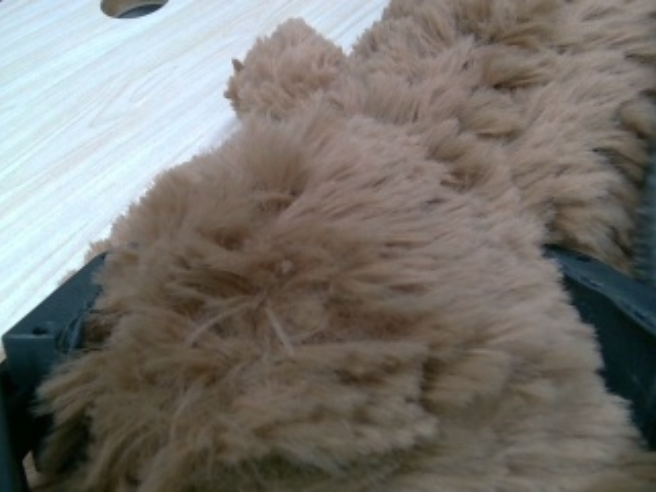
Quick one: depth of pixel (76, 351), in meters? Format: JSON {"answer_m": 0.069}
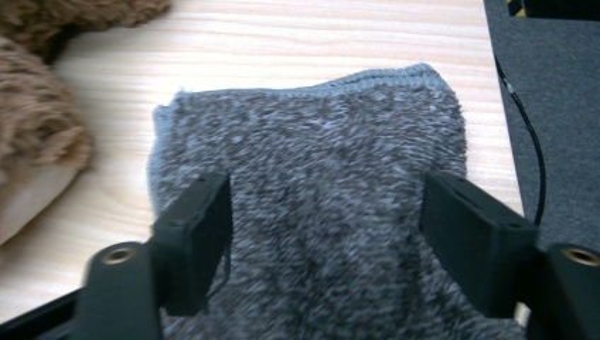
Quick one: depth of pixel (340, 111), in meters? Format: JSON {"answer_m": 0.148}
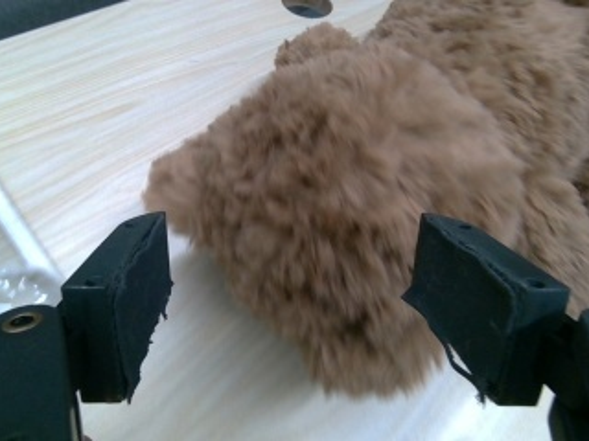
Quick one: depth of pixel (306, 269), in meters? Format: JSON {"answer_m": 0.154}
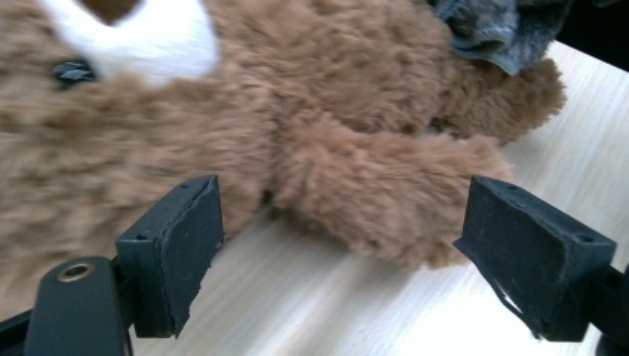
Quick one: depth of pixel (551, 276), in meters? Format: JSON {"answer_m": 0.067}
